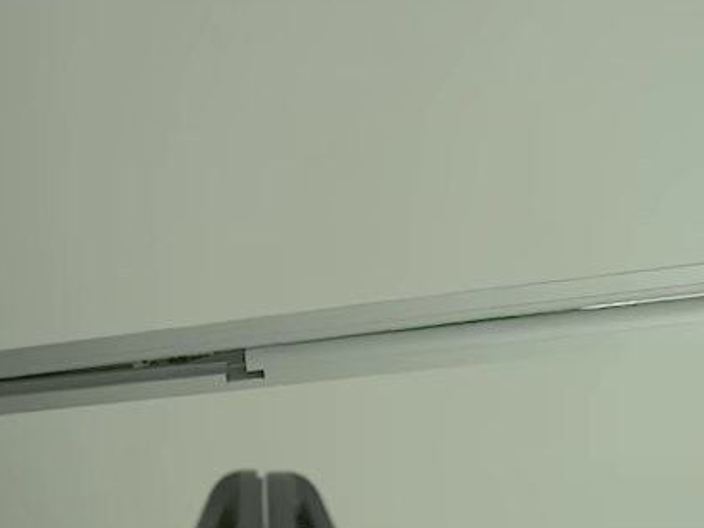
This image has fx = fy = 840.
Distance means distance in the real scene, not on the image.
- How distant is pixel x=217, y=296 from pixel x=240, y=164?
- 11.5 centimetres
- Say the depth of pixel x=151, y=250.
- 71.9 centimetres
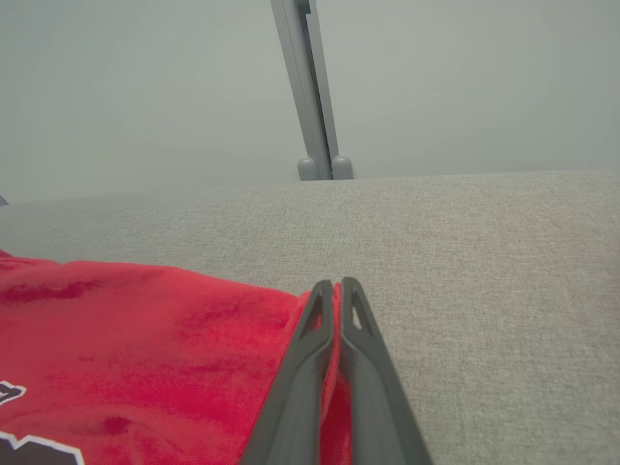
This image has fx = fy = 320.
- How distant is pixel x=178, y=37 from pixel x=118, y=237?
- 44.1 centimetres
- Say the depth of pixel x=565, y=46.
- 43.7 centimetres
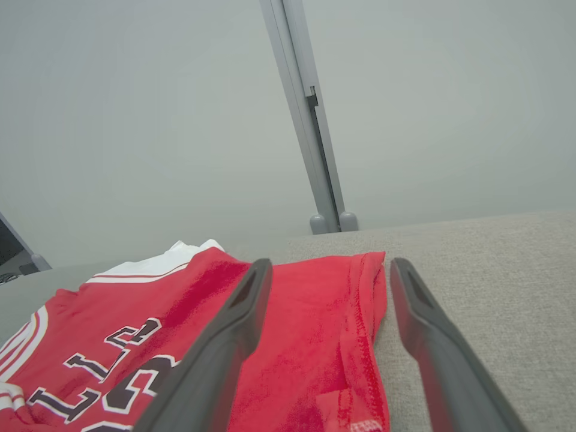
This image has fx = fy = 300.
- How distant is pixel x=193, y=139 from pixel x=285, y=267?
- 51.5 centimetres
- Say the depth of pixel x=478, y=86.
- 48.5 centimetres
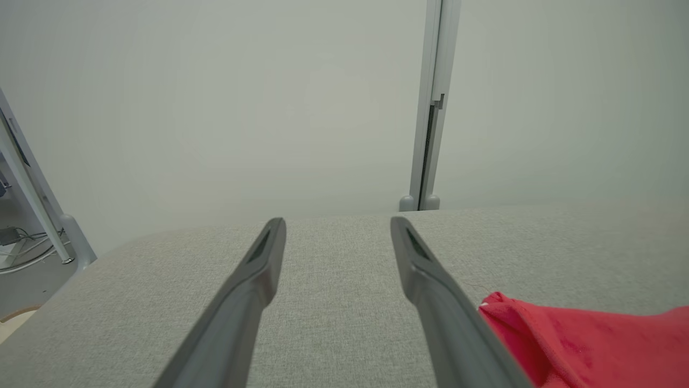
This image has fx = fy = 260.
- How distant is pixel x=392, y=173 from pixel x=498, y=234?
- 40.7 centimetres
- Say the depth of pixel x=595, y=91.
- 62.8 centimetres
